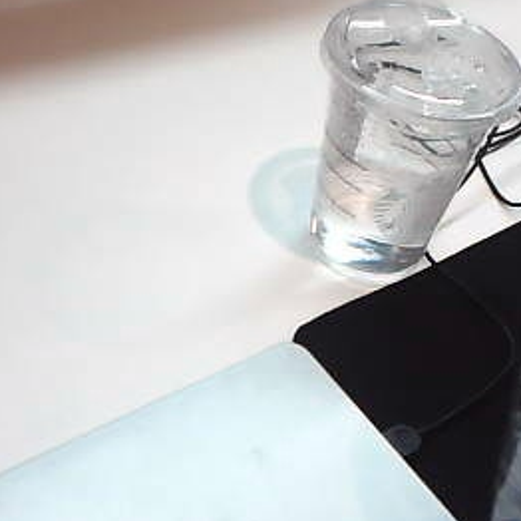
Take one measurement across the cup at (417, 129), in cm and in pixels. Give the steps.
Real size ≈ 13.9 cm
Edges: (410, 267), (425, 1)
Size in the image = sqrt((425 - 410)^2 + (267 - 1)^2) = 266 px
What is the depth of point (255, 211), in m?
0.509
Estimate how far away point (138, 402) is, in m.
0.401
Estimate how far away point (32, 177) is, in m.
0.491
